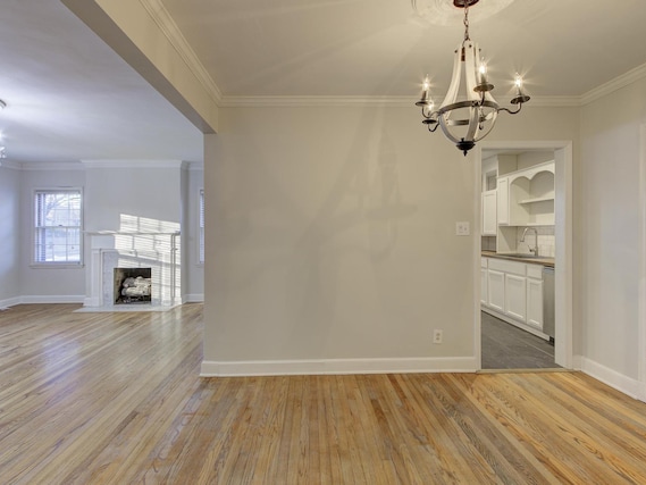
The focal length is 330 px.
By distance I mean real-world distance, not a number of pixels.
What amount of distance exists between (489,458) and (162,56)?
2944mm

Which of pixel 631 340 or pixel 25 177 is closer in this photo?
pixel 631 340

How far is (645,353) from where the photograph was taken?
245 cm

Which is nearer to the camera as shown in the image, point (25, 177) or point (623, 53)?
point (623, 53)

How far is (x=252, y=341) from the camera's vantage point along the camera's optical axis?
2.99 meters

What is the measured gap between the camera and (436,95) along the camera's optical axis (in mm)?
2899

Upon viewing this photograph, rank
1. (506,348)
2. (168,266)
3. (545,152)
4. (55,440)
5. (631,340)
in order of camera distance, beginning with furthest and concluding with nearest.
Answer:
1. (168,266)
2. (545,152)
3. (506,348)
4. (631,340)
5. (55,440)

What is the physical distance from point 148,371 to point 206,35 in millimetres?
2840

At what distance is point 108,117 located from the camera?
12.3 ft

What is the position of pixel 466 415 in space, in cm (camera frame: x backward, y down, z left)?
(-228, 120, -99)

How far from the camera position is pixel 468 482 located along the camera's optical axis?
1678 millimetres

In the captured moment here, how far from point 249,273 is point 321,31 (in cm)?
194

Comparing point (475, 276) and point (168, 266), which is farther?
point (168, 266)

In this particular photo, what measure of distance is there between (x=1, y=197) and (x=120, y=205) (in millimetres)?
1980

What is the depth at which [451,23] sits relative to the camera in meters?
1.90

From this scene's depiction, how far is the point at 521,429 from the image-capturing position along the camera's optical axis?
6.95 ft

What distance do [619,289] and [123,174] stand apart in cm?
688

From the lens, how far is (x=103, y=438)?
208cm

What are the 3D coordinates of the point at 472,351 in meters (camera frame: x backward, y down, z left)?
(-3.01, 0.99, -1.37)

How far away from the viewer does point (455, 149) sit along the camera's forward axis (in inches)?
116

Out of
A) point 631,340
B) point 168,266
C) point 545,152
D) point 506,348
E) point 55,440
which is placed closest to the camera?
point 55,440

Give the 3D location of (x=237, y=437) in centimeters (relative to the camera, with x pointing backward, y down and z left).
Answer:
(-208, 122, 53)

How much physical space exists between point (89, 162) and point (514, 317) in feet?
23.4
